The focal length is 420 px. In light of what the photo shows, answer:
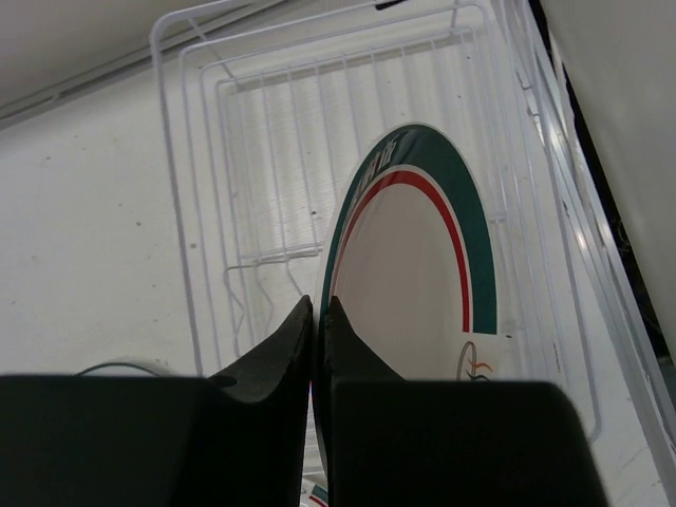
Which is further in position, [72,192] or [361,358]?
[72,192]

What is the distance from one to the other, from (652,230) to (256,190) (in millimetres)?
401

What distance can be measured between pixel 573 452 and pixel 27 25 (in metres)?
0.56

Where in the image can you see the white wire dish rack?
(254, 158)

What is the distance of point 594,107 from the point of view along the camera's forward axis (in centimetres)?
42.0

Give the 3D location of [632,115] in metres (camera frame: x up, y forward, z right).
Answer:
(0.130, 0.369, 0.265)

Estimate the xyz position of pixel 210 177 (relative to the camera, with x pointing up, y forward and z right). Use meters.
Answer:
(0.093, 0.469, -0.145)

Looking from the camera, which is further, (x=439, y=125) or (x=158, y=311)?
(x=158, y=311)

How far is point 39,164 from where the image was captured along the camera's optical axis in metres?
0.50

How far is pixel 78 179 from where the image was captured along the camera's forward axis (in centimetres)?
49.3

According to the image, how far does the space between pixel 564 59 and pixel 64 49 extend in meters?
0.55

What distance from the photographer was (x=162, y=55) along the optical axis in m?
0.48

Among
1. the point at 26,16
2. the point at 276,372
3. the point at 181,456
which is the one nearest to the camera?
the point at 181,456

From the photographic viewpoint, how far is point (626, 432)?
0.40m

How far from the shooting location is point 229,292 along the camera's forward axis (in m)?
0.46

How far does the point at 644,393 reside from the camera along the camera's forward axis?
405mm

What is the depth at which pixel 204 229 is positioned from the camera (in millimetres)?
468

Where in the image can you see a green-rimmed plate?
(423, 264)

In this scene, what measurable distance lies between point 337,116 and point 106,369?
0.39 meters
